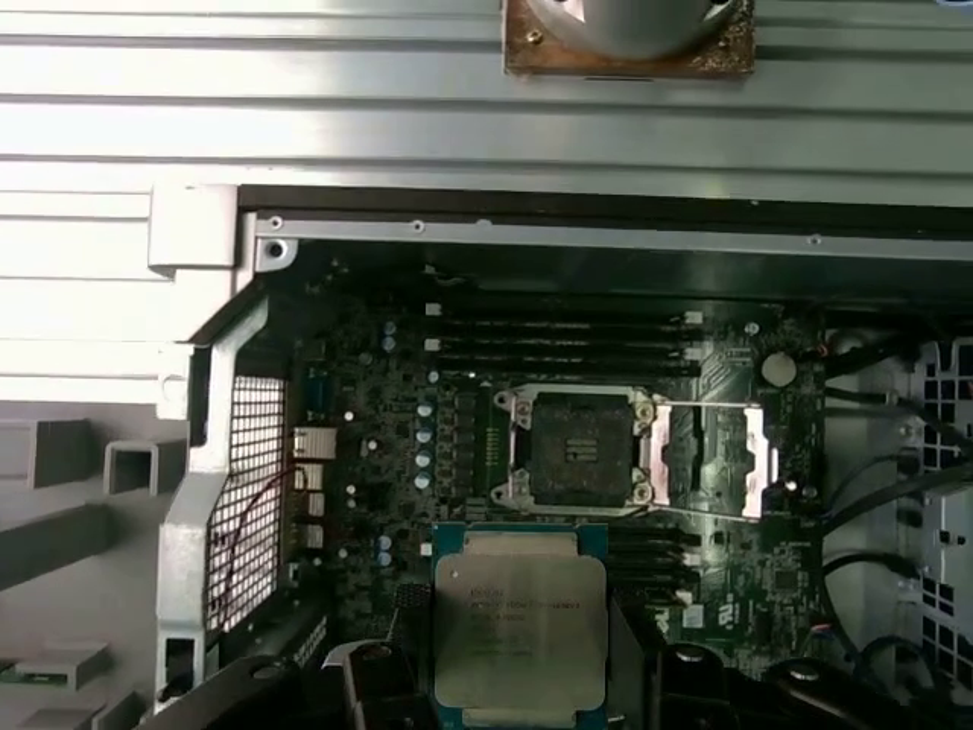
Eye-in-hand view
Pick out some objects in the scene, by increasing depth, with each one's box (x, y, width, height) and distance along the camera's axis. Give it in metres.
1. gray plastic part: [149, 184, 88, 91]; 0.209 m
2. gray plastic part: [0, 505, 113, 85]; 0.319 m
3. black cable: [824, 464, 149, 70]; 0.324 m
4. gray plastic part: [0, 420, 96, 74]; 0.333 m
5. black cable: [816, 566, 70, 128]; 0.335 m
6. black cable: [824, 386, 149, 70]; 0.336 m
7. gray plastic part: [103, 440, 84, 56]; 0.346 m
8. gray plastic part: [15, 642, 94, 50]; 0.348 m
9. green computer motherboard: [290, 286, 534, 389]; 0.355 m
10. black cable: [860, 636, 90, 59]; 0.355 m
11. black cable: [822, 551, 99, 28]; 0.360 m
12. black cable: [824, 332, 106, 47]; 0.363 m

